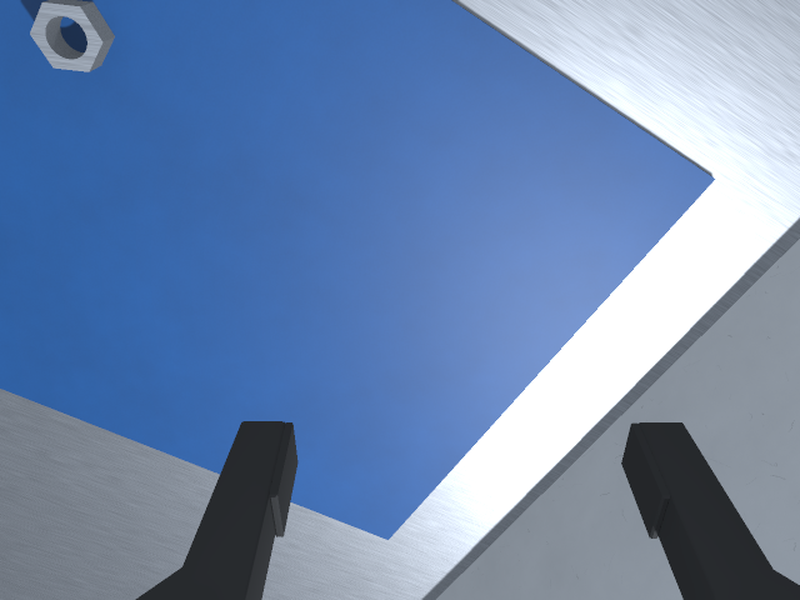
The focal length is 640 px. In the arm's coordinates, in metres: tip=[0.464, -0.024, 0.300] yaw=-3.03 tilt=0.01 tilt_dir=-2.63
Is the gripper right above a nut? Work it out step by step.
Nut: pixel (56, 43)
Going straight down, the gripper lands at: (424, 122)
Offset right in the image ≈ -0.156 m
Offset up in the image ≈ 0.037 m
Image right, in the arm's axes = (cos(yaw), sin(yaw)) = (cos(-3.03), sin(-3.03)) = (-0.994, -0.111)
Image up, in the arm's axes = (-sin(yaw), cos(yaw)) = (0.111, -0.994)
Move = offset right * image right + offset up * image up = -0.156 * (-0.994, -0.111) + 0.037 * (0.111, -0.994) = (0.159, -0.019) m
Target = tip + move = (0.464, -0.024) + (0.159, -0.019) = (0.623, -0.043) m
Distance to move = sqrt(0.159^2 + (-0.019)^2) = 0.160 m
Lined up (within 0.02 m)? 0.160 >= 0.02, so no
